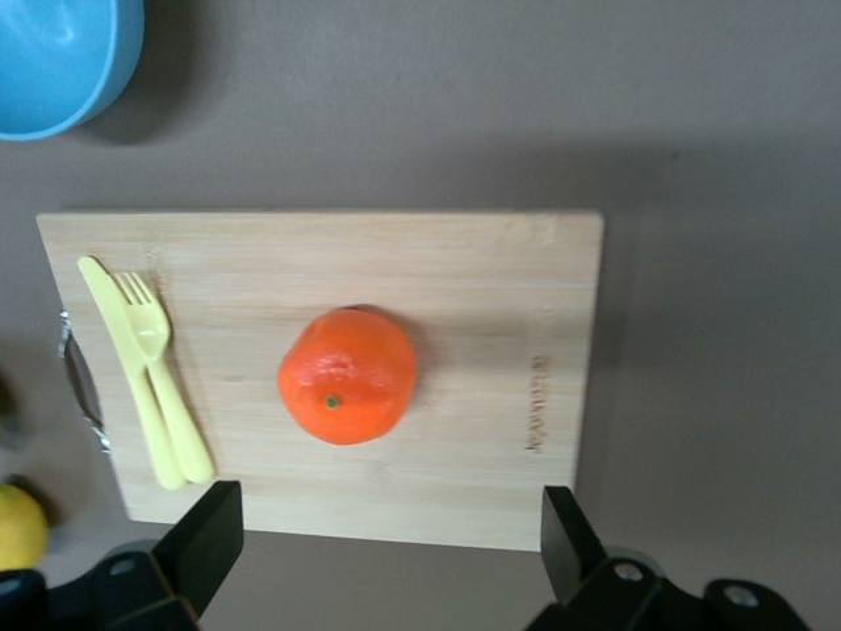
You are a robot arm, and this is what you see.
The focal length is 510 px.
The distance from the gripper fingertips to the orange at (346, 377) is what (cm)?

10.6 cm

what sideways move puts the gripper in line with the wooden cutting board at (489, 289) (cm)?

right 4.7 cm

In the direction the gripper is pointing, how far off is the wooden cutting board (cm)?

13.4 cm

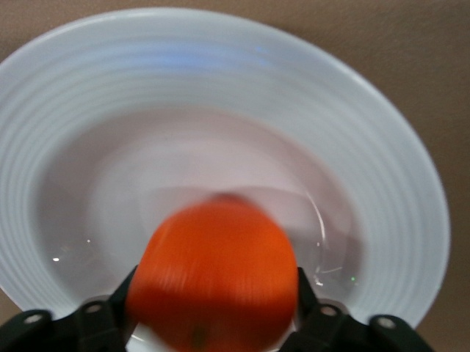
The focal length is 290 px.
The distance from the gripper fingertips to the plate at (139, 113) is what (cm)?

10.8 cm

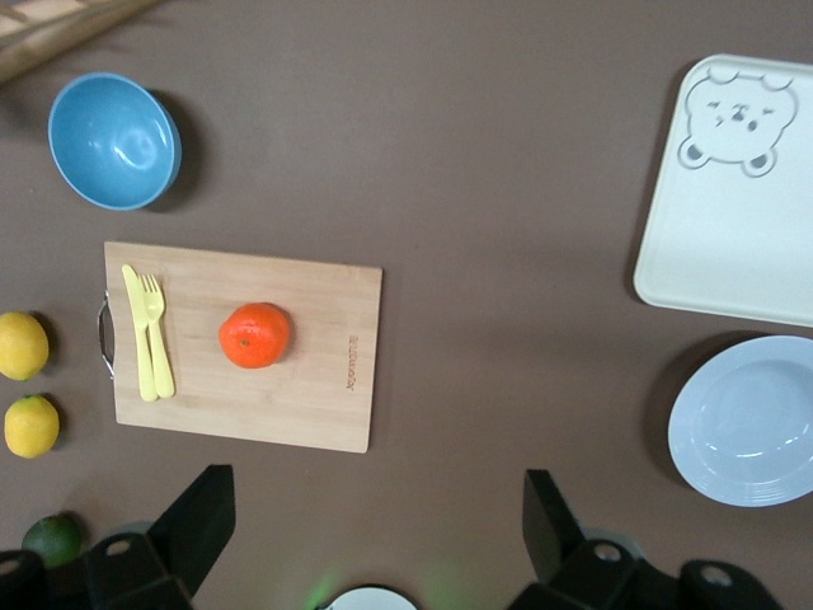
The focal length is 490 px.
The distance from the gripper fingertips to the orange at (255, 333) is what (cm)?

40.7 cm

